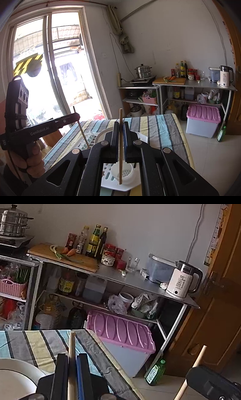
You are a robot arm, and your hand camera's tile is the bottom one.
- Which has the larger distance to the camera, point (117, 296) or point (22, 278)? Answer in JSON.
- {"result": "point (117, 296)"}
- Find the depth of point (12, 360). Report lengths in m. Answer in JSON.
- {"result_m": 0.31}
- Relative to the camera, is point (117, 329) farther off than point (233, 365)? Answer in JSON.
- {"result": false}
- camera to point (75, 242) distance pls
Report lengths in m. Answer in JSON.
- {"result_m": 1.50}
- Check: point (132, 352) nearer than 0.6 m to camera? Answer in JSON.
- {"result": false}
